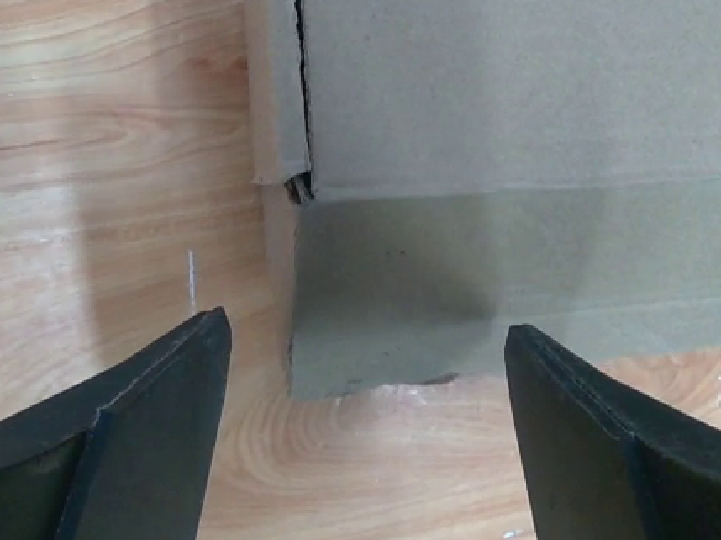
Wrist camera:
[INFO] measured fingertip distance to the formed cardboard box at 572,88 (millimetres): 68
